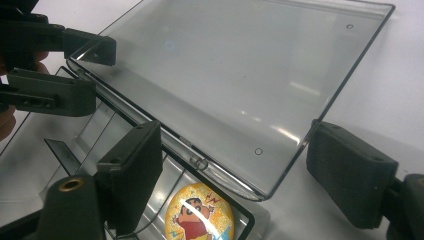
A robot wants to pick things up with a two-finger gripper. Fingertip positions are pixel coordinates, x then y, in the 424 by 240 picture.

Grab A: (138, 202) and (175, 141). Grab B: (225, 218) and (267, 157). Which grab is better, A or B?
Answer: B

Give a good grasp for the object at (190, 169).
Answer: [[208, 200], [242, 145]]

